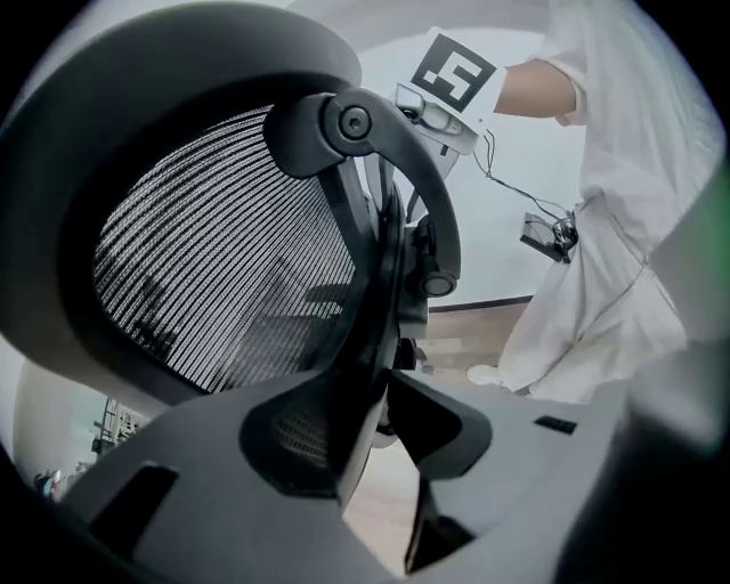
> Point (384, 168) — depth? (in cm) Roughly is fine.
Roughly 17 cm.
